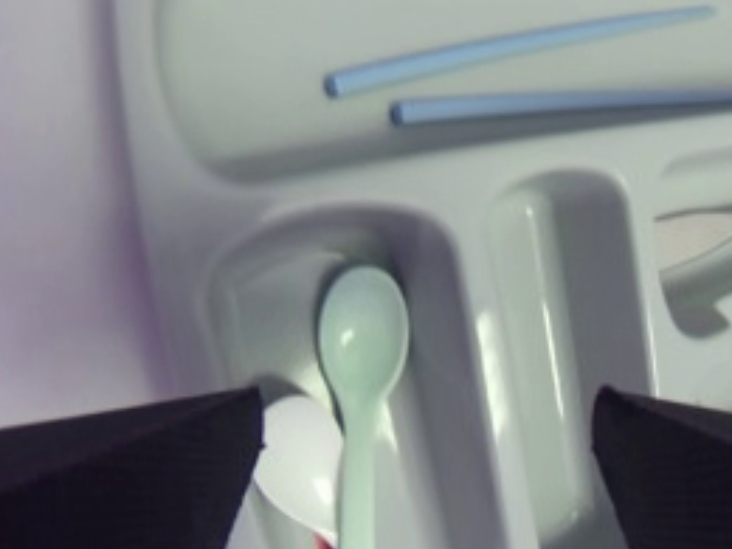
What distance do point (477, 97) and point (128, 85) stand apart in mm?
105

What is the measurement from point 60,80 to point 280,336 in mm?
91

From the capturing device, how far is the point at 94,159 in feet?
0.512

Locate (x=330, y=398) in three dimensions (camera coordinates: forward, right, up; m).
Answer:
(0.171, -0.010, -0.034)

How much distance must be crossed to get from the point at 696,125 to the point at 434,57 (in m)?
0.080

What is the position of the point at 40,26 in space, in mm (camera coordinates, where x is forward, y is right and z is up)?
(149, -90, 65)

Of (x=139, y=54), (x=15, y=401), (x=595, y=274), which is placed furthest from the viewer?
(x=595, y=274)

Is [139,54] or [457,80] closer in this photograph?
[139,54]

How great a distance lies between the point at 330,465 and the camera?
0.169 m

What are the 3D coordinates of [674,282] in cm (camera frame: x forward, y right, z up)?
(21.8, 11.4, -0.4)

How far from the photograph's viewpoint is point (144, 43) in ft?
0.424

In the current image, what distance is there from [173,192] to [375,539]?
0.378ft

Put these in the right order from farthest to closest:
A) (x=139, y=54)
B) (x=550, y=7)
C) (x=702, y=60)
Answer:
(x=702, y=60) → (x=550, y=7) → (x=139, y=54)

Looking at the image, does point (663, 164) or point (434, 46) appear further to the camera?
point (434, 46)

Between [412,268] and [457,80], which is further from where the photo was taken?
[457,80]

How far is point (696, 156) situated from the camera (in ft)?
0.542

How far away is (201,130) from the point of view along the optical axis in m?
0.163

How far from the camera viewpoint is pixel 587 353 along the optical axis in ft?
0.590

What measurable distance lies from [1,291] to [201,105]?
73 mm

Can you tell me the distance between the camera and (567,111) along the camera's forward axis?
0.199m

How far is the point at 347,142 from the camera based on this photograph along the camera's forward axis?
176 mm

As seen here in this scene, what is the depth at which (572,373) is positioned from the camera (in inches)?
7.36

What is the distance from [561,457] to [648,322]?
0.188ft
